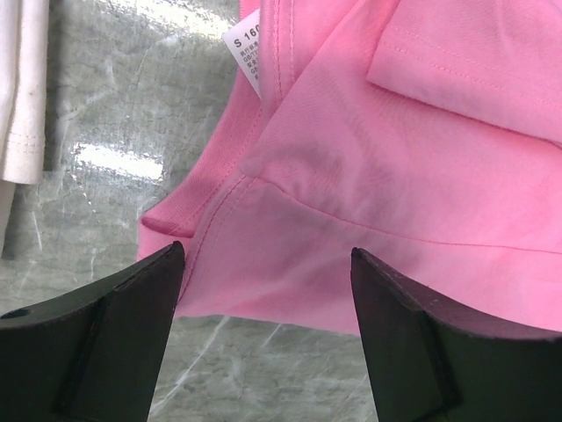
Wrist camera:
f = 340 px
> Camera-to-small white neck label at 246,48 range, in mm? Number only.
141
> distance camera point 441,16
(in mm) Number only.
131
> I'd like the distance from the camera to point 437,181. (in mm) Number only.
159
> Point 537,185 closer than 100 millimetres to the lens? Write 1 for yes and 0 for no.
0
